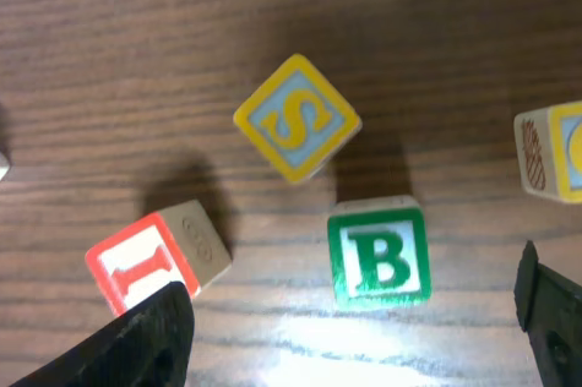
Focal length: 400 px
Prompt: Is the pointing axis of your fingers within 2cm of the cube at 377,241? Write 1 for yes and 0 for no.
Response: 1

Prompt: What forward advance puts the fingertips level with the block at 295,118? Measure in centimeters.
Response: 4.5

Prompt: Lateral offset, tool tip to the block at 295,118? Measure in centimeters. Positive means right.
Response: -1.5

Prompt: Say the depth of the cube at 377,241. Measure in centimeters.
Response: 12.0

